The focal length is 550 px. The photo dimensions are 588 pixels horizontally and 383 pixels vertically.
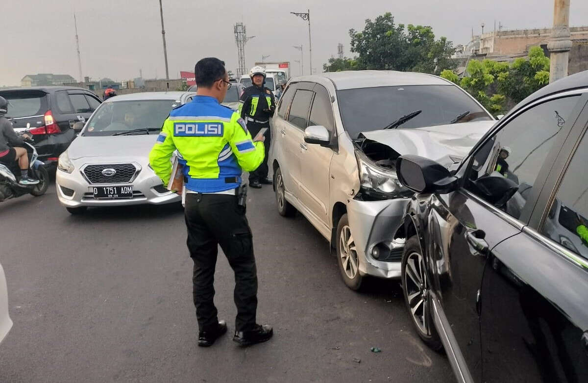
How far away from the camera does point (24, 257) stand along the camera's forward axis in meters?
6.08

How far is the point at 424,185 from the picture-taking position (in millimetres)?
2805

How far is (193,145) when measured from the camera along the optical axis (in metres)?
3.52

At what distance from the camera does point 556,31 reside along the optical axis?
9.81 metres

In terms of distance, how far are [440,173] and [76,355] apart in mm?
2737

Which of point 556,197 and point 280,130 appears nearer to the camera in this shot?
point 556,197

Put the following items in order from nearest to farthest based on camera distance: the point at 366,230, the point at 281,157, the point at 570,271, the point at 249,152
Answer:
the point at 570,271, the point at 249,152, the point at 366,230, the point at 281,157

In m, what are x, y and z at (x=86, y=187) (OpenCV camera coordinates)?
(-2.75, -0.05, 7.27)

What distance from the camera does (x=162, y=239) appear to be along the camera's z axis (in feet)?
21.6

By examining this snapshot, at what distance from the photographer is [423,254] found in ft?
10.8

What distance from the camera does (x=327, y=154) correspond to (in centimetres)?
509

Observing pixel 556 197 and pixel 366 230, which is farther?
pixel 366 230

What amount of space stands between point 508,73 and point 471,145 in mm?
8004

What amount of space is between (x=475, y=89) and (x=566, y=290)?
11.0 meters

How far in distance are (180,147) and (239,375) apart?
150 centimetres

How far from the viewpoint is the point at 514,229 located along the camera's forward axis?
2.15m

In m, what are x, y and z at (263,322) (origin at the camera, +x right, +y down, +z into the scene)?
(-0.23, 1.00, 4.18)

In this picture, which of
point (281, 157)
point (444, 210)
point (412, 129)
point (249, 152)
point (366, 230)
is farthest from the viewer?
point (281, 157)

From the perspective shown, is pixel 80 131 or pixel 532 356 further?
pixel 80 131

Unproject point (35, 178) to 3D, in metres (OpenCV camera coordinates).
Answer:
(-4.39, -0.22, 9.27)

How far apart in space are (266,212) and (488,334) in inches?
226

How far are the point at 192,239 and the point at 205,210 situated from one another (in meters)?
0.29

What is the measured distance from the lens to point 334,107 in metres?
5.30
